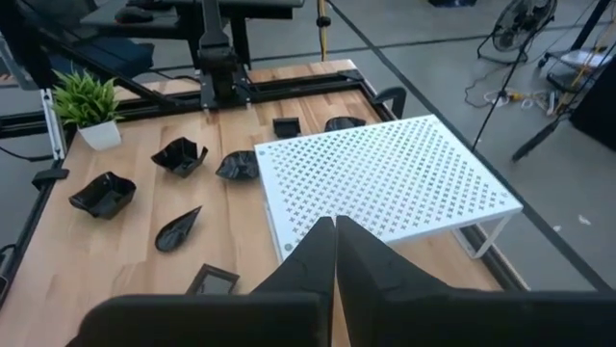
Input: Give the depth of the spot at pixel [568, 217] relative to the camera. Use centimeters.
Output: 158.5 centimeters
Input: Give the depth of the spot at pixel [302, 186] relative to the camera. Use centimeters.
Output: 42.3 centimeters
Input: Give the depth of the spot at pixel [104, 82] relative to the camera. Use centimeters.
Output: 66.3 centimeters
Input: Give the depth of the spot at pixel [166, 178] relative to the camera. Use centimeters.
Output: 62.0 centimeters
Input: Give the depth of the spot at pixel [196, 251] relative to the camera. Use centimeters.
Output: 50.6 centimeters
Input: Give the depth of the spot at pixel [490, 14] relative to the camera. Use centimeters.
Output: 358.3 centimeters
